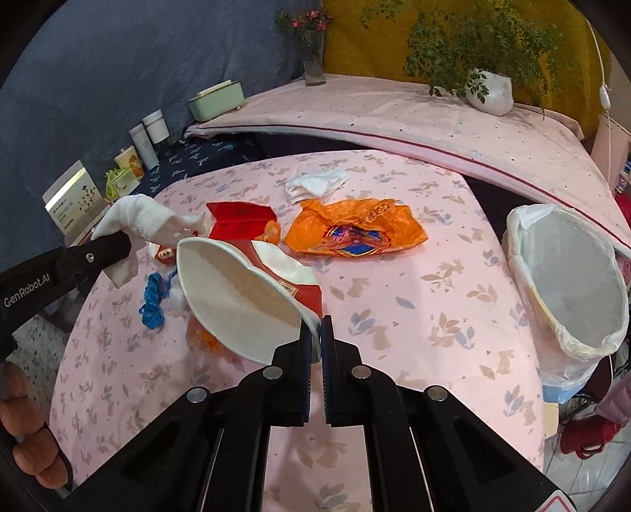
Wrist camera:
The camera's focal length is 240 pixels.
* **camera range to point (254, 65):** 31.9 in
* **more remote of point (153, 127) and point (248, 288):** Point (153, 127)
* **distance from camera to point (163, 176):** 25.0 in
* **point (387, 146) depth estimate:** 15.7 in
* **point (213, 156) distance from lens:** 25.0 in
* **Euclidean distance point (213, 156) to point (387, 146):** 20.0 in
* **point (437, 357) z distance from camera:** 7.0 in
